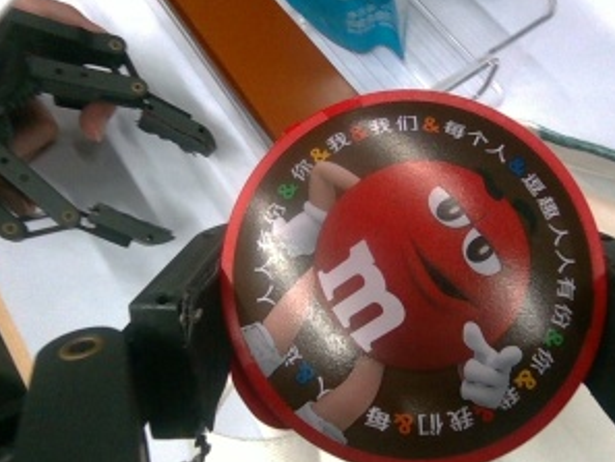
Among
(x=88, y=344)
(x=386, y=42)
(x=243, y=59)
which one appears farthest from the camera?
(x=386, y=42)

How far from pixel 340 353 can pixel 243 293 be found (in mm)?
20

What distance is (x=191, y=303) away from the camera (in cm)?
7.3

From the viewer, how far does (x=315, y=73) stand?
0.223m

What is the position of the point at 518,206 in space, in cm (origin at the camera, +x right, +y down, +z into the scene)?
(3.8, -0.5, 7.8)

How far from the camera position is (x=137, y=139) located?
29.3 centimetres

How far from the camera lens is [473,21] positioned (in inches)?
11.64

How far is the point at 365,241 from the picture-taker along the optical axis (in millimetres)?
82

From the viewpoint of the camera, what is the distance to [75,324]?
26.2 centimetres

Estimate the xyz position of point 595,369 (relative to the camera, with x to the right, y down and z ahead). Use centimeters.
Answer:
(5.3, 2.5, 7.7)

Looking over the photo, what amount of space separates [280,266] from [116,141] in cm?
24.8

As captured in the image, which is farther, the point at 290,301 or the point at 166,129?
the point at 166,129

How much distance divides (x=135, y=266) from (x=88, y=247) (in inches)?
1.24

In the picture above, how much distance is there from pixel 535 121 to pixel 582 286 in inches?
9.11

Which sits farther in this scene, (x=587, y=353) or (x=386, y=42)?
(x=386, y=42)

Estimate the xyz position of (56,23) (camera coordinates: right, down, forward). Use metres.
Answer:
(-0.112, -0.094, 0.215)

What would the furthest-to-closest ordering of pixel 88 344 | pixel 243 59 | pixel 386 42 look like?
pixel 386 42 > pixel 243 59 > pixel 88 344

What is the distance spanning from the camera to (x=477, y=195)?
0.262 ft

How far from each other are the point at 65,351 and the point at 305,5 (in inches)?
10.88

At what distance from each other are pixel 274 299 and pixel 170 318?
0.019m

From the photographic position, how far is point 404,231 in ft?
0.265

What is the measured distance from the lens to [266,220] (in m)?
0.084

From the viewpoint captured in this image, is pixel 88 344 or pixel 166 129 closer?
pixel 88 344
